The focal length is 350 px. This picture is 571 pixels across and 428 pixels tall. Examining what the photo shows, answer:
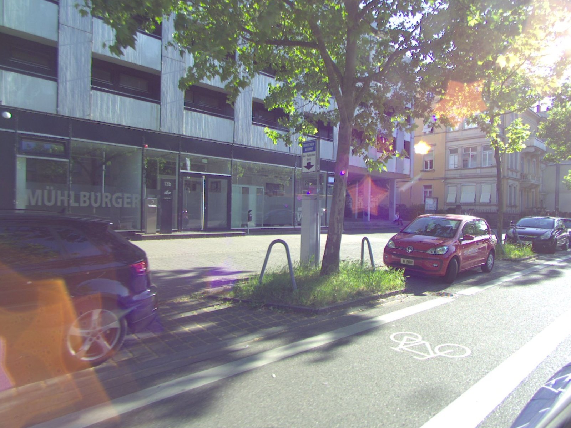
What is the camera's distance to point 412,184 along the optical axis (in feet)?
149

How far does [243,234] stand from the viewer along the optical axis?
15.2 m

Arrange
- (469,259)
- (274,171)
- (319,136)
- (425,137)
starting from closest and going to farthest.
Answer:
1. (319,136)
2. (469,259)
3. (274,171)
4. (425,137)

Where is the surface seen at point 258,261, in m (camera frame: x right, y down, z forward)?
(-0.71, 1.19, 9.16)

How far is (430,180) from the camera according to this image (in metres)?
42.5

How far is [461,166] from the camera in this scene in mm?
40216

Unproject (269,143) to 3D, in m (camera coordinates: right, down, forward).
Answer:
(-0.92, -3.81, 19.85)

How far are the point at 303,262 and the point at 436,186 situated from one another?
38.1 metres

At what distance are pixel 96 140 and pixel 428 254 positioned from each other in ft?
35.6

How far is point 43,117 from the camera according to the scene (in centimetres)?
1079

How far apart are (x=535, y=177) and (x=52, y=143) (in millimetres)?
49723

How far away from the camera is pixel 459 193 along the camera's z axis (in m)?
40.5

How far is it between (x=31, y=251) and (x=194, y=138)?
1189cm

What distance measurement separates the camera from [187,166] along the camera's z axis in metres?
15.4

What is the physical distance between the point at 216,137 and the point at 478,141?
32.5 metres

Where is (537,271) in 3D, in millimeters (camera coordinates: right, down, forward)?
(6731, 1474, 9850)

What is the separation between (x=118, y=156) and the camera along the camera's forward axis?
14931mm

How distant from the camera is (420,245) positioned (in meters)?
8.26

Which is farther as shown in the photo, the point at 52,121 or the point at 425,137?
the point at 425,137

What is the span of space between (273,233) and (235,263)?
8.15 m

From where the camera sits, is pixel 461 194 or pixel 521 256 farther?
pixel 461 194

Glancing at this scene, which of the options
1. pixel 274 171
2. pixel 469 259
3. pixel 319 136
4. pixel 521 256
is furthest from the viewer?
pixel 274 171

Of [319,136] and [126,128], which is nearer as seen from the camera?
[319,136]
